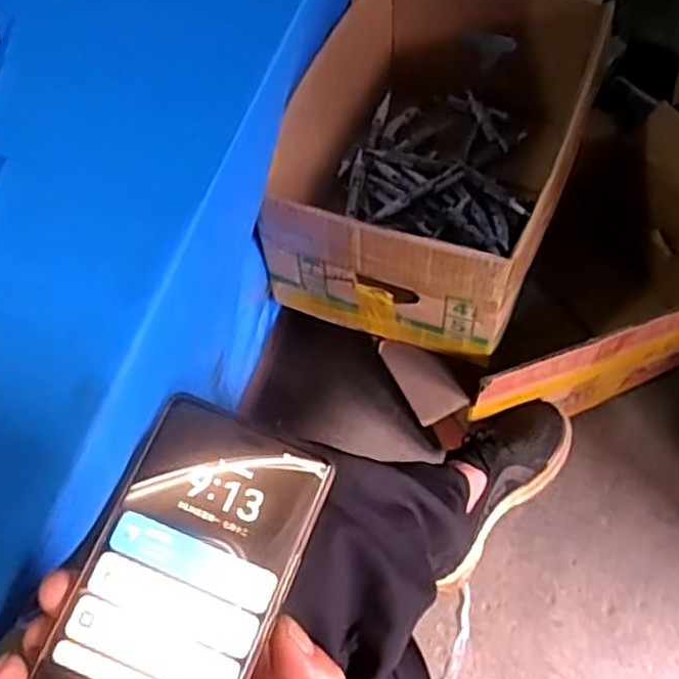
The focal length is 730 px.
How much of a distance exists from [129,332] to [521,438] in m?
0.538

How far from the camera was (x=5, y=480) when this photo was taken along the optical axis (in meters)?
0.394

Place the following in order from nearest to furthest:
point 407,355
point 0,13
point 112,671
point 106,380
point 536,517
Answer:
point 112,671, point 106,380, point 0,13, point 407,355, point 536,517

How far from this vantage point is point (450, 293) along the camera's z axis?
0.755m

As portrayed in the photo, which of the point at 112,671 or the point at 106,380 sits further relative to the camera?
the point at 106,380

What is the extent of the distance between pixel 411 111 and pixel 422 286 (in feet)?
1.314

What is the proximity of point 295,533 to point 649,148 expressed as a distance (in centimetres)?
91.8

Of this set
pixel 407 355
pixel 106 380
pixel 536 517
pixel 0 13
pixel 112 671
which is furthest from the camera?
pixel 536 517

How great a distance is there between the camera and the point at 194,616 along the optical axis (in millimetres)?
280

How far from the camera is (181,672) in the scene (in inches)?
10.75

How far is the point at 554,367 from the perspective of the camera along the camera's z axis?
0.825 metres

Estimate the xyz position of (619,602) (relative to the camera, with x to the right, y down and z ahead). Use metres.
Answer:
(0.368, 0.347, 0.958)

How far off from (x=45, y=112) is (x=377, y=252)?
1.107 ft

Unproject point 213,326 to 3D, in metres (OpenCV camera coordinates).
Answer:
(-0.112, -0.011, 0.645)

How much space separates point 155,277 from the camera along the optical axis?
452mm

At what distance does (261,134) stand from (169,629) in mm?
397

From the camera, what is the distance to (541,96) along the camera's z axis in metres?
0.997

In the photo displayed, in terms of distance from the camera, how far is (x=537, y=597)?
95.7 centimetres

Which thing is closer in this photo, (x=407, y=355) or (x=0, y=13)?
(x=0, y=13)

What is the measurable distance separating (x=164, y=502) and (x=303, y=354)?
0.792 m

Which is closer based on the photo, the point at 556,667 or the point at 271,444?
the point at 271,444

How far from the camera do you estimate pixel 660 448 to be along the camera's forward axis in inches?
41.21

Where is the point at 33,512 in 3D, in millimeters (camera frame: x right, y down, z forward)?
(-165, 94, 389)
